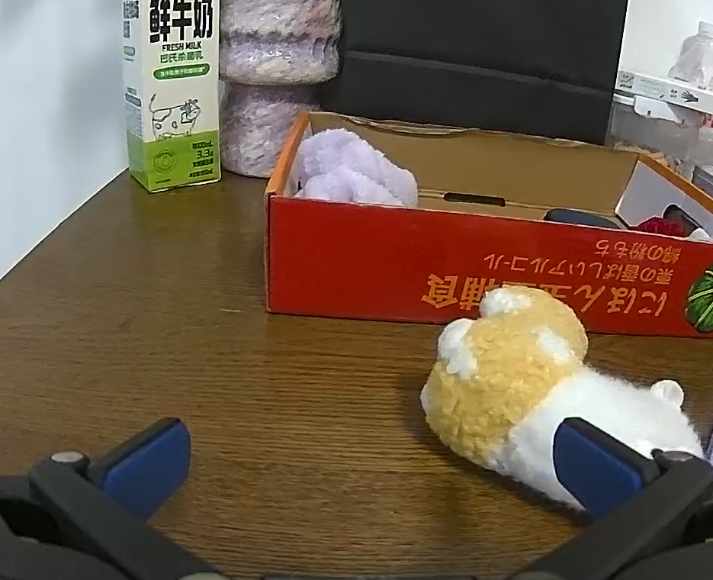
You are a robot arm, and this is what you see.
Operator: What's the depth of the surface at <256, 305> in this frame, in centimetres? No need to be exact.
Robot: 33 cm
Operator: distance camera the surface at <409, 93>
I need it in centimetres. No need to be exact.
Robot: 48 cm
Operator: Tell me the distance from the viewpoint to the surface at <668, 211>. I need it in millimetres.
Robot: 432 mm
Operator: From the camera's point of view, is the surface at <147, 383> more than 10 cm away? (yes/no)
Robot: yes
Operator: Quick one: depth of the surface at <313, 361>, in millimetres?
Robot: 283 mm
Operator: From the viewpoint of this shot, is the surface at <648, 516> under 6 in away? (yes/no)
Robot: yes
